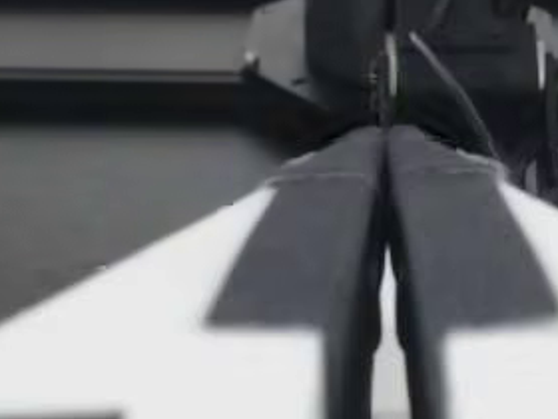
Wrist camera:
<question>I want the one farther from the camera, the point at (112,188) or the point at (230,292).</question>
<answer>The point at (112,188)</answer>
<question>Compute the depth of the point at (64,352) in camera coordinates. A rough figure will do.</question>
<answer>7 cm</answer>
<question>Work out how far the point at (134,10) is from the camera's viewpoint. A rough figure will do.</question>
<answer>78 cm</answer>
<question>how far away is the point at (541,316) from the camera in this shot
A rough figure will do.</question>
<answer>7 cm</answer>
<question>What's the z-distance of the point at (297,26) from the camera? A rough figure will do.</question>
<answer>73 cm</answer>
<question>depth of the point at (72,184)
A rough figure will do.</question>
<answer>64 cm</answer>
